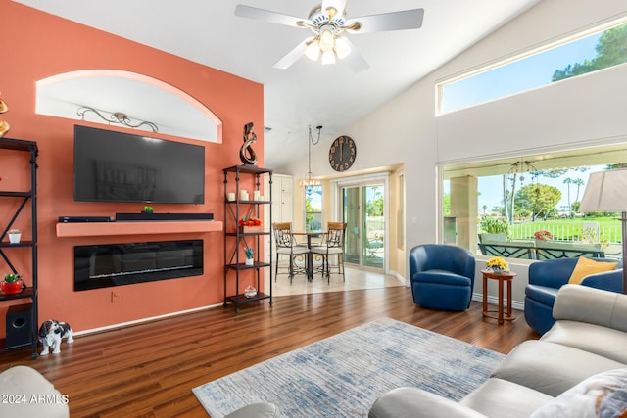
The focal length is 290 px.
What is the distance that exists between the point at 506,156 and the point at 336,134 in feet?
11.4

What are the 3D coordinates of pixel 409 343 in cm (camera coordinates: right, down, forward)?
(93, 130, 284)

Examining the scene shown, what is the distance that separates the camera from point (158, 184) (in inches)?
135

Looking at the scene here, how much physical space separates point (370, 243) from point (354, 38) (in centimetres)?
435

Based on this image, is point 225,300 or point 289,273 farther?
point 289,273

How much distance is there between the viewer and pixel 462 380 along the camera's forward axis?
218 cm

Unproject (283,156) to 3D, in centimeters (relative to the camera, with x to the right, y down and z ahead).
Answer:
(-78, -138, 768)

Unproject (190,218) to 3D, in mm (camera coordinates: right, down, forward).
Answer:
(-1480, 118, 3541)

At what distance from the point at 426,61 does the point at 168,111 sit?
4208 millimetres

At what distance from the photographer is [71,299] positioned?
117 inches

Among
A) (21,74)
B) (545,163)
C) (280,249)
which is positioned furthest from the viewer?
(280,249)

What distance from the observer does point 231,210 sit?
4.11 metres

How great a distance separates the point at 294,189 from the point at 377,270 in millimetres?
3241

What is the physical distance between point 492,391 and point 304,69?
13.3 feet

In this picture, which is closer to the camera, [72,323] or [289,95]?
[72,323]

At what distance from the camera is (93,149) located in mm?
2988

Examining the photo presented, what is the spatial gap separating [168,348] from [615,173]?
12.8 ft

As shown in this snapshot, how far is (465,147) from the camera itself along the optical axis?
4473 millimetres

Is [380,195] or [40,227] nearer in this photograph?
[40,227]

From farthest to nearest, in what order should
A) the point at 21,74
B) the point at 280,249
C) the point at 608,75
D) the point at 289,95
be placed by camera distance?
the point at 280,249 → the point at 289,95 → the point at 608,75 → the point at 21,74

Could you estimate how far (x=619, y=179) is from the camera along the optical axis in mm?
2111

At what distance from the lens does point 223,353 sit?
8.62ft

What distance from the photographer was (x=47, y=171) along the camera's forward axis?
287cm
